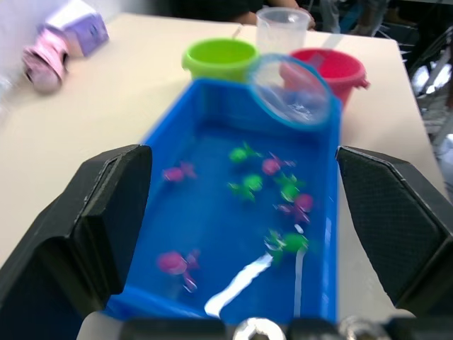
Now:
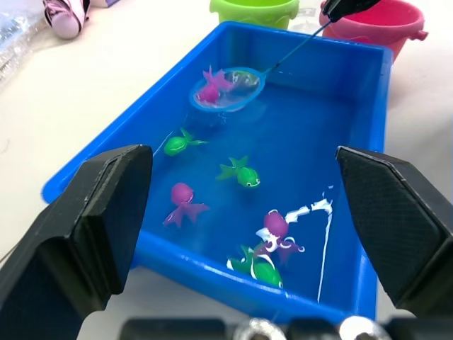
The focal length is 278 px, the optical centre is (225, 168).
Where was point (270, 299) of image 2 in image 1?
hidden
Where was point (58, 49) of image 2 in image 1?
[39, 105]
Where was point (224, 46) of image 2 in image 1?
[198, 99]
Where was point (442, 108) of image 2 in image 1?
[388, 142]
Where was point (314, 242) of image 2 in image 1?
[290, 271]
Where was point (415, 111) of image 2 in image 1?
[367, 146]
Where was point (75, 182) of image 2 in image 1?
on the gripper
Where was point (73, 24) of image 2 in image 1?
[54, 80]
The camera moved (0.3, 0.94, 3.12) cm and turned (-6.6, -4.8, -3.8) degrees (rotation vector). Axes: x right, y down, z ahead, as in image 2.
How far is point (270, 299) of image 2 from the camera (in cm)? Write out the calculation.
In image 1: hidden, so can't triangulate
Depth ≈ 12.7 cm
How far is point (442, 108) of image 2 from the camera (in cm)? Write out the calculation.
In image 1: (388, 142)
Lens distortion: too large to triangulate
Depth ≈ 33.0 cm
